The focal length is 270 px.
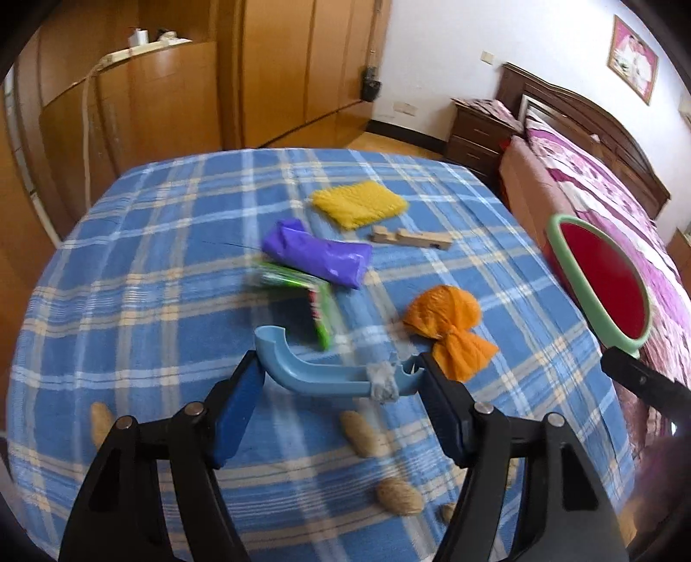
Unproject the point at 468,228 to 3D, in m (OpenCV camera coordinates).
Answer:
(0.141, -0.064, 0.268)

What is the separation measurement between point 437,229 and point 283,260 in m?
0.163

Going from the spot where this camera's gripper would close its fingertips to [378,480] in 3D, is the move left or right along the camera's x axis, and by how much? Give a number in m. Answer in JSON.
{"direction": "right", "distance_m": 0.019}

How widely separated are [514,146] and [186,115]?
5.602ft

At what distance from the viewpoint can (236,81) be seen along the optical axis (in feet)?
1.788

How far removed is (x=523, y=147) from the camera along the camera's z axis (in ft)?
3.804

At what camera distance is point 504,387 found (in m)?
0.152

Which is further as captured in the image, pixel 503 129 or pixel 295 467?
pixel 503 129

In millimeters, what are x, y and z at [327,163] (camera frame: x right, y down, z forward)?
(-19, -157, 316)

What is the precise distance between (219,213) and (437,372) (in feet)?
0.753

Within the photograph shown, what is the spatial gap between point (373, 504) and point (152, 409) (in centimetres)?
13.6

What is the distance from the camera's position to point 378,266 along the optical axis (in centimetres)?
21.0

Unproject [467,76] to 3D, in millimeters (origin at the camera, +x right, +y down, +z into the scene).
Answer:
(930, -1555, 1341)

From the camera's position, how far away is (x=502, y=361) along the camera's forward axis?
0.166 meters

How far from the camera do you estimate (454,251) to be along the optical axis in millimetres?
237

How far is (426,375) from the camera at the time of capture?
101mm

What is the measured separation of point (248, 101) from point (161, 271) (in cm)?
71.9

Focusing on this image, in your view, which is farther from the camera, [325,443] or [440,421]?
[325,443]

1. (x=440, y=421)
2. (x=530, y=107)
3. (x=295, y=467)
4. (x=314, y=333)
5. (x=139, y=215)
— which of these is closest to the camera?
(x=440, y=421)

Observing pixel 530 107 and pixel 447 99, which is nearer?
pixel 530 107

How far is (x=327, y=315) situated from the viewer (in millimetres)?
175

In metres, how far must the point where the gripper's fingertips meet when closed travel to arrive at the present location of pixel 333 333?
0.038

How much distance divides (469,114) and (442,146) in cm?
53.2

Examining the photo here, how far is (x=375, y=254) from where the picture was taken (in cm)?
21.9

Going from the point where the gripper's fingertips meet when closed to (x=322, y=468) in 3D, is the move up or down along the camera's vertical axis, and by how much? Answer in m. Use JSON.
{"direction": "down", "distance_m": 0.060}

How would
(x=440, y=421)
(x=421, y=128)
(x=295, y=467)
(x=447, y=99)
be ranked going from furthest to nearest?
(x=421, y=128) → (x=447, y=99) → (x=295, y=467) → (x=440, y=421)

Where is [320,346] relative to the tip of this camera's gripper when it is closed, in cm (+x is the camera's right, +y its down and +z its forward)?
(-1.3, 0.2, 3.0)
